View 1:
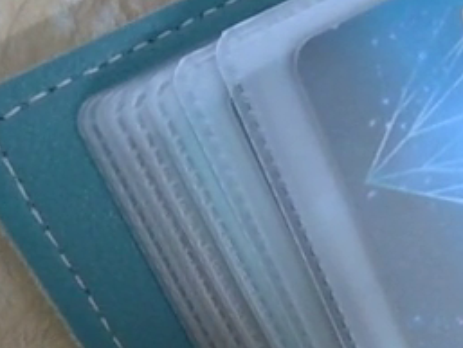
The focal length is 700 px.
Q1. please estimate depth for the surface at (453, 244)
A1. 0.089 m.

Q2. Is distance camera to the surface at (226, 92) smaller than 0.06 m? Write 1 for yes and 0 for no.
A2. 0

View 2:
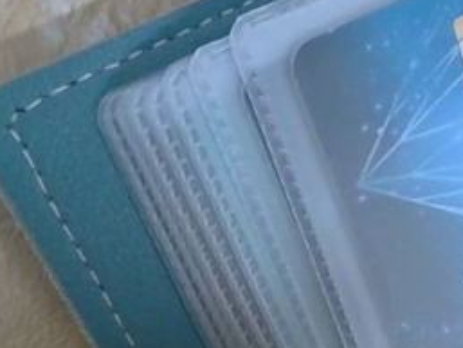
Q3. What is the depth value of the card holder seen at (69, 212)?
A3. 0.081 m.

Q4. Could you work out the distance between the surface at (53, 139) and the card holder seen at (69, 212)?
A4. 0.008 m.

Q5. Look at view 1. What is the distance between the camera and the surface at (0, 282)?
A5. 0.082 m.

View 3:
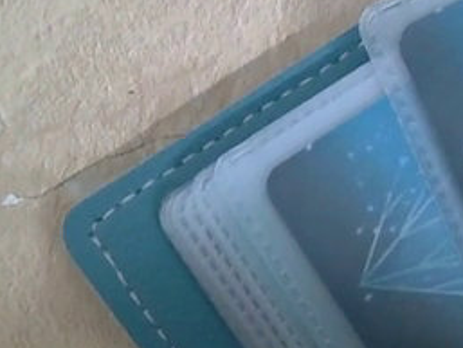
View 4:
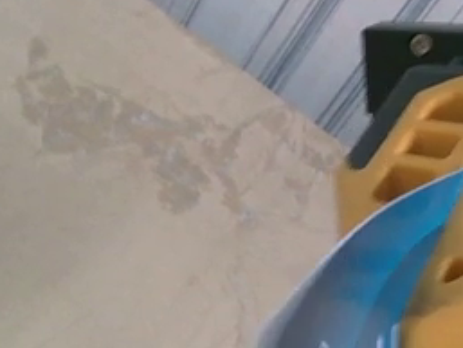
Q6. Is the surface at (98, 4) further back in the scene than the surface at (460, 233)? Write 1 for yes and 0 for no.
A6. 1

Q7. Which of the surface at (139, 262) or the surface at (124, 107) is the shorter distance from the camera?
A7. The surface at (139, 262).

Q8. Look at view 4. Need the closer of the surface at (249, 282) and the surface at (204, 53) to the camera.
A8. The surface at (249, 282).

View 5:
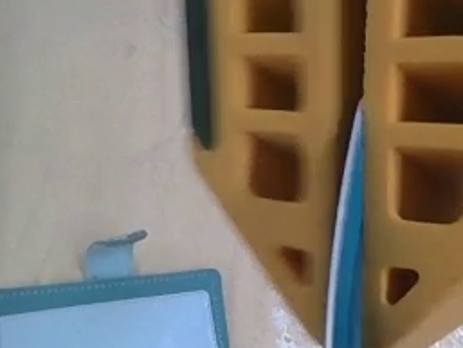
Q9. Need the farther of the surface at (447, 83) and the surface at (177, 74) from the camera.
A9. The surface at (177, 74).

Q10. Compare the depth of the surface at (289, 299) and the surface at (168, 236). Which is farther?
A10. The surface at (168, 236).

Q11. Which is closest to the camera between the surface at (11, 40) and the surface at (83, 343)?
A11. The surface at (83, 343).

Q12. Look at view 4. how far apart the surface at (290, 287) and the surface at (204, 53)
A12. 0.255 m.

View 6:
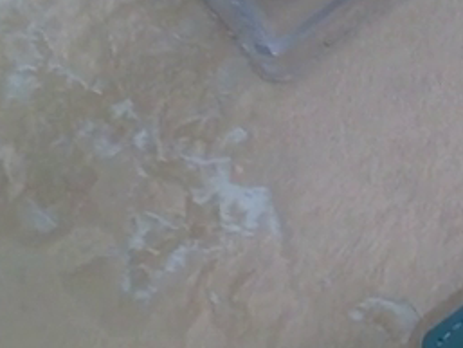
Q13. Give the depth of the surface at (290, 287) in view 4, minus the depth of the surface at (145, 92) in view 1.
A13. 0.409 m.

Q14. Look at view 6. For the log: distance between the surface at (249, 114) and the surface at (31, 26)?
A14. 0.070 m.

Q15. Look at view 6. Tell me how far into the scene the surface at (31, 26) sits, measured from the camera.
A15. 0.203 m.

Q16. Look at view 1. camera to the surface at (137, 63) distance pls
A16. 0.084 m.

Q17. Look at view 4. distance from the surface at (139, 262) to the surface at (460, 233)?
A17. 0.342 m.

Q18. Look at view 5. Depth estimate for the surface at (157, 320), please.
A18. 0.331 m.

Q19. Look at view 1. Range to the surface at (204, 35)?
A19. 0.086 m.

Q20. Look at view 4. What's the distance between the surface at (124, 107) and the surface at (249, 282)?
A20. 0.166 m.

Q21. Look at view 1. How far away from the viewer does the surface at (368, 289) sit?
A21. 0.085 m.

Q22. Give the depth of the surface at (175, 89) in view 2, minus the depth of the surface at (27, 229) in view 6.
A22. -0.108 m.

